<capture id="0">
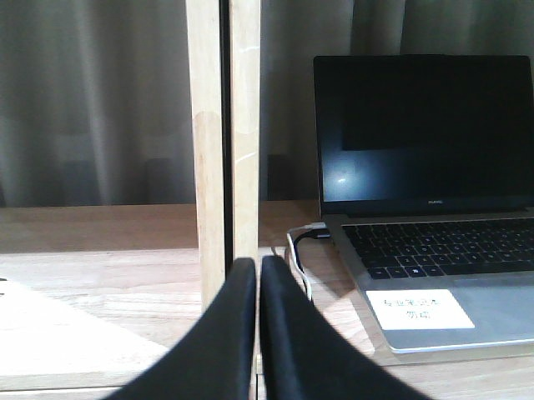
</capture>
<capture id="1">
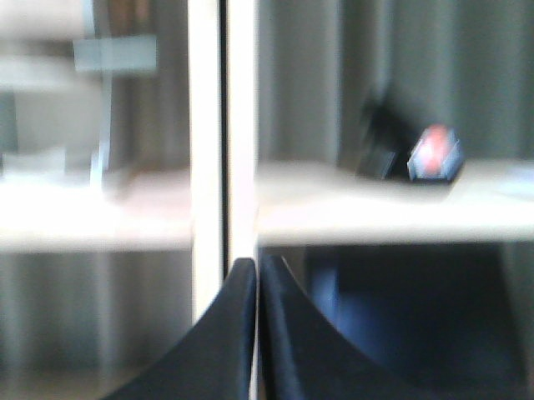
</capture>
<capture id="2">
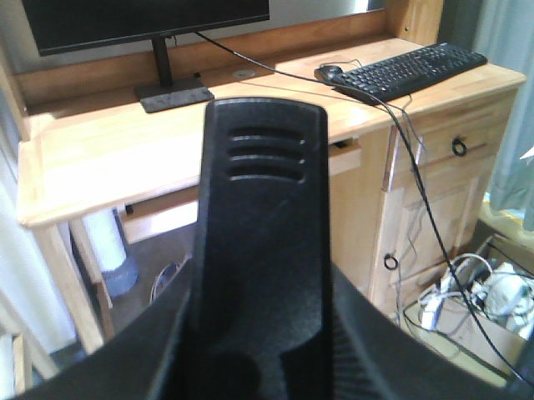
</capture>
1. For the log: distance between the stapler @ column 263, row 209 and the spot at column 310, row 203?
A straight line from the stapler @ column 263, row 209 to the spot at column 310, row 203 would be 1.2 centimeters long.
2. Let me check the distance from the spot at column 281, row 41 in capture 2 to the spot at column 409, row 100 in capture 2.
distance from the spot at column 281, row 41 in capture 2 to the spot at column 409, row 100 in capture 2 is roughly 50.4 centimeters
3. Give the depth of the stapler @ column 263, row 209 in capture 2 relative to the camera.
The range from the camera to the stapler @ column 263, row 209 in capture 2 is 10.2 centimeters.
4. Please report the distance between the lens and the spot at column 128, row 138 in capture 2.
The distance between the camera and the spot at column 128, row 138 in capture 2 comes out to 87.3 centimeters.
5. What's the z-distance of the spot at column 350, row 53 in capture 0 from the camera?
The camera sees the spot at column 350, row 53 in capture 0 at a depth of 61.3 centimeters.
